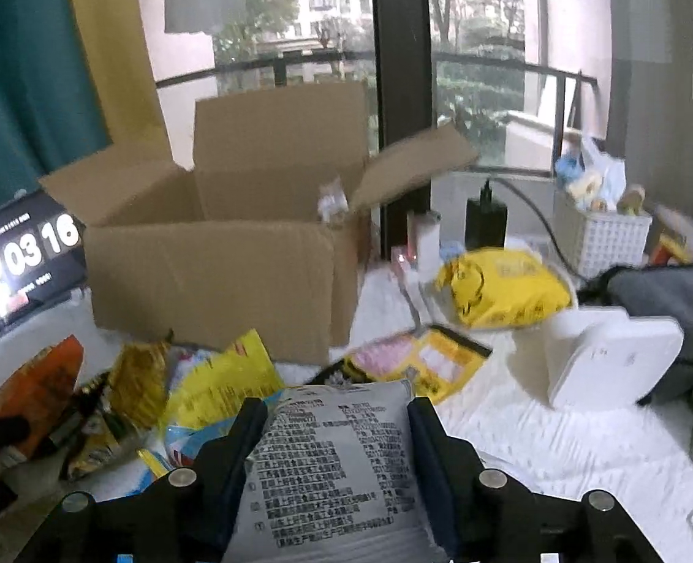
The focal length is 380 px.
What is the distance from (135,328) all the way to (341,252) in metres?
0.22

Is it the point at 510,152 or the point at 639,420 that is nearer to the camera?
the point at 639,420

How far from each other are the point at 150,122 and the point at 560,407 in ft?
1.99

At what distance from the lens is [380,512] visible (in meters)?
0.08

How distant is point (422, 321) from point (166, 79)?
77.26 inches

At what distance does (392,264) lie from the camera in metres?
0.47

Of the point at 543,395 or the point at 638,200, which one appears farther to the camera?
the point at 638,200

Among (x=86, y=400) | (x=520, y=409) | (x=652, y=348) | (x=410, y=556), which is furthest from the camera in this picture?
(x=520, y=409)

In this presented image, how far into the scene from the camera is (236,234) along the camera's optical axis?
290 mm

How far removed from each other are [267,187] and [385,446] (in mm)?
476

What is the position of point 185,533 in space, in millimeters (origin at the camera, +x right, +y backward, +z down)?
(-32, -57, 49)

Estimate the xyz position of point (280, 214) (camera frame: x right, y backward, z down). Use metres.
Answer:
(-0.094, -0.533, -0.098)

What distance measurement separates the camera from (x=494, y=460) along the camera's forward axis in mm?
227

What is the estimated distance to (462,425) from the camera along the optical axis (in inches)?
10.29

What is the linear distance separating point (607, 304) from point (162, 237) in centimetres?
42.1

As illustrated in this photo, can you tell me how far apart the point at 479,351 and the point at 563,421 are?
92mm

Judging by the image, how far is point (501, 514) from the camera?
5.9 cm

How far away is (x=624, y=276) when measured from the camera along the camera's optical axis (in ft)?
1.02

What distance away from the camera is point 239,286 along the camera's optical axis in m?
0.30

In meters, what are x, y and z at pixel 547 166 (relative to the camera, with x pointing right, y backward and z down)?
(1.142, -1.867, -0.670)

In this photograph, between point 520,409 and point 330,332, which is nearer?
point 520,409

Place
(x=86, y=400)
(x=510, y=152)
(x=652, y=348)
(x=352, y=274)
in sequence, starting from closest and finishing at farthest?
(x=652, y=348) < (x=86, y=400) < (x=352, y=274) < (x=510, y=152)

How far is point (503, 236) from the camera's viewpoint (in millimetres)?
421
